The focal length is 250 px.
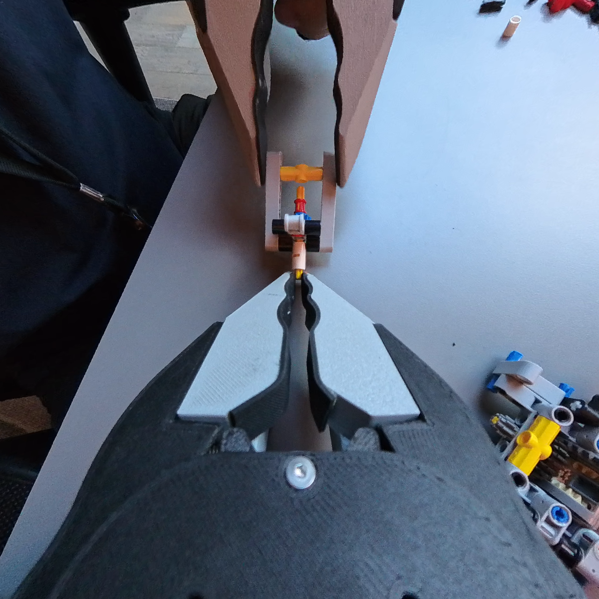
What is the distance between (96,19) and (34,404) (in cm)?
88.9

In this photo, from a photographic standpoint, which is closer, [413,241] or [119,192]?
[413,241]

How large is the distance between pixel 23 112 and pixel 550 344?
34.5 centimetres

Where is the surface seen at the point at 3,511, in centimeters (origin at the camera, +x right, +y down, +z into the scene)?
(-19.3, 13.8, 16.3)

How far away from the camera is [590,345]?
0.131 m

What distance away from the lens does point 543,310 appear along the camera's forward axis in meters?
0.138

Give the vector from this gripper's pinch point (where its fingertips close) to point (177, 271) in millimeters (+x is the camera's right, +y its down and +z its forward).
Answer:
(-81, -5, 16)

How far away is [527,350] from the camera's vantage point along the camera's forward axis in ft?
0.438

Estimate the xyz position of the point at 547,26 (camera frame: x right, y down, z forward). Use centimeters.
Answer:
(18.4, -20.3, 18.7)

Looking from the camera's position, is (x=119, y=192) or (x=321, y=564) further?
(x=119, y=192)

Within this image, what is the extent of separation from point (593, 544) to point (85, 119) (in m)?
0.373

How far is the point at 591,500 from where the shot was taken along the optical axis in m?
0.098

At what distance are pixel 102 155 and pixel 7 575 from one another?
27.2 cm

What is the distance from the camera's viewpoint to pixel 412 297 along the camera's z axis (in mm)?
147

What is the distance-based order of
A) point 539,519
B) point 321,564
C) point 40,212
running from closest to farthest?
point 321,564 < point 539,519 < point 40,212

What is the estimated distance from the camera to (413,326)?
143mm

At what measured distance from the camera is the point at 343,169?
13.0 cm

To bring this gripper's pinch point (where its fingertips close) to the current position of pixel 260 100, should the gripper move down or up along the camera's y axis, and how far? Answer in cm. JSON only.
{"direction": "up", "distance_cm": 8.2}

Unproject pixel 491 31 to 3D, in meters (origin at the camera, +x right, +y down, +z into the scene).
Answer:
(0.146, -0.205, 0.192)

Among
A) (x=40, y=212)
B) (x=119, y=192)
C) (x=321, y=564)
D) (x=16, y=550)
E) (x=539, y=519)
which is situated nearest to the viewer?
(x=321, y=564)

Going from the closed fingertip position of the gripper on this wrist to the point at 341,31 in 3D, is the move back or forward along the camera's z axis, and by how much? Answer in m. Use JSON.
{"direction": "back", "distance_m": 0.050}

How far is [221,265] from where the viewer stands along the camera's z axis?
0.546 ft

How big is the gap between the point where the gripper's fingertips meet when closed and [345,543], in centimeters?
12.4

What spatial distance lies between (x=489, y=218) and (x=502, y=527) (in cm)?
16.3

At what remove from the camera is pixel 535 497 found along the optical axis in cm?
10.2

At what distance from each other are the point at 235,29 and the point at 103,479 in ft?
0.530

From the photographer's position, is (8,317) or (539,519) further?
(8,317)
